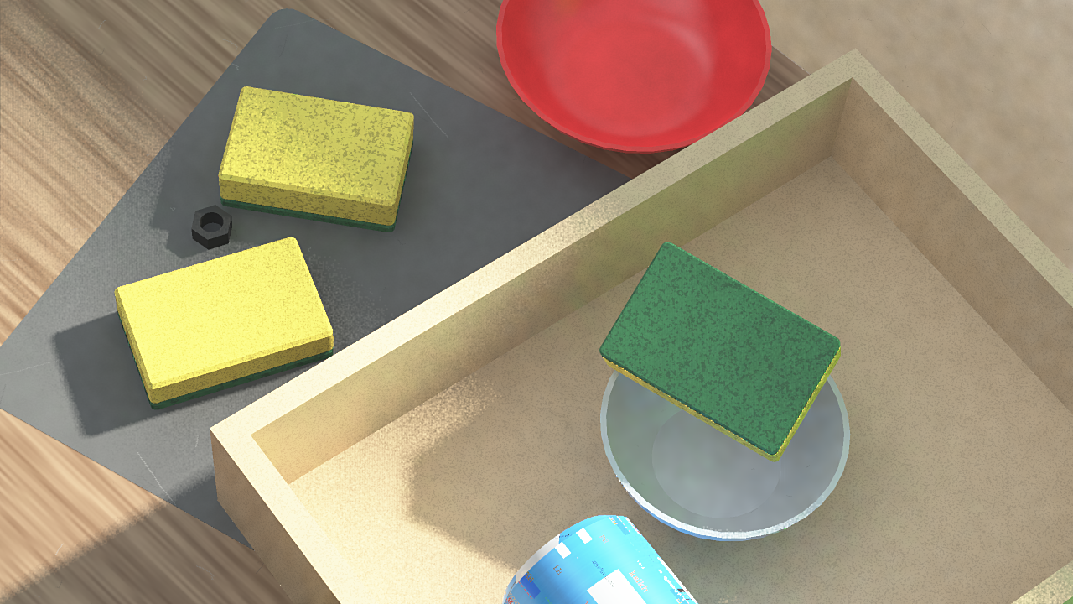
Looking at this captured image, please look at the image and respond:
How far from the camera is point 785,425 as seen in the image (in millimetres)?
1208

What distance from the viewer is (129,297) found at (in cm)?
128.7

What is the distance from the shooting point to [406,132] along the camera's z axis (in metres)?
1.346

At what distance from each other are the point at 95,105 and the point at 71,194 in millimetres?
59

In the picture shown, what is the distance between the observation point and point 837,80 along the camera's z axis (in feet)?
4.335

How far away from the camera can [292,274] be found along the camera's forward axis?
1.300 meters

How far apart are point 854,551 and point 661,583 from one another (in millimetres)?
137

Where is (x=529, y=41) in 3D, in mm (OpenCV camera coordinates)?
(-4, -143, 1396)

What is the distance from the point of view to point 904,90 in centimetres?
186.0

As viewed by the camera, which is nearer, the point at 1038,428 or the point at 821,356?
the point at 821,356

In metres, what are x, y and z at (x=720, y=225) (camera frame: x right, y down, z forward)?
(0.098, -0.041, 1.356)

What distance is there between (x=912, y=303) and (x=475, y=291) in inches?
9.75

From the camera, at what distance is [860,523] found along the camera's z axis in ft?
4.160

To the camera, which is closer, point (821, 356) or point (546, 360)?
point (821, 356)

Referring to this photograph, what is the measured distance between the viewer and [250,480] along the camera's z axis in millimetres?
1181

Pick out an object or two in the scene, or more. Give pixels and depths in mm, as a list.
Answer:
- bowl [635,66]: 1407 mm

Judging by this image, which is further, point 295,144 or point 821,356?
point 295,144

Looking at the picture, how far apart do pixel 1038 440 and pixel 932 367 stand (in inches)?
2.60
